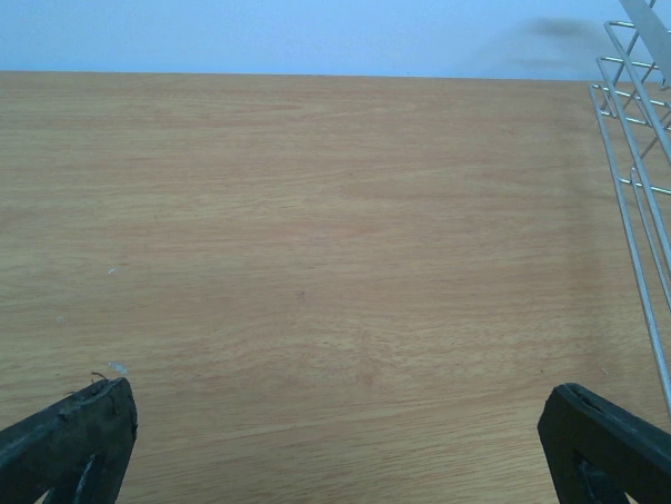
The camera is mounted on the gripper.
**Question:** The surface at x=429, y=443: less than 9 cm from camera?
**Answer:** no

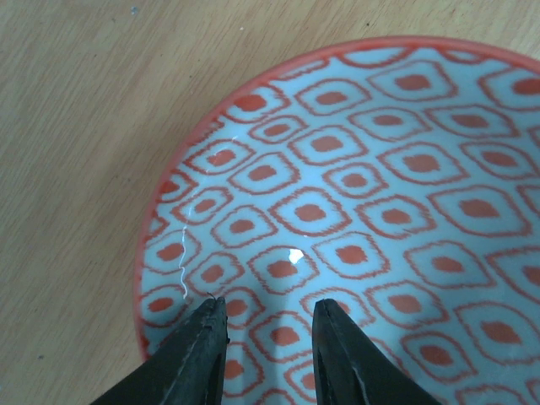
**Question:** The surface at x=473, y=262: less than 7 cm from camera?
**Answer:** no

